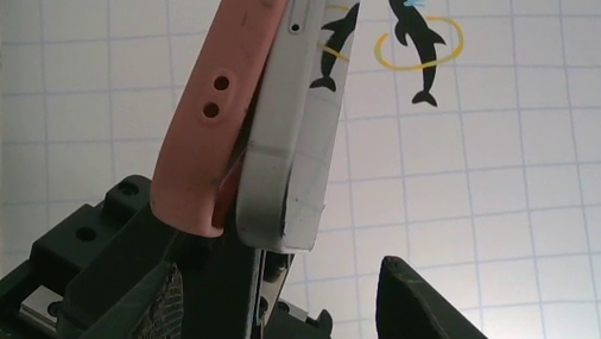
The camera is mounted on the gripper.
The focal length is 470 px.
In the tool frame, what's the up-or-down component of the offset to the case at [251, 38] from the tool axis, in centimetres?
5.1 centimetres up
To get my fingers lined up with the case at [251, 38], which way and how far do I move sideways, in centimetres?
0.5 centimetres to the left
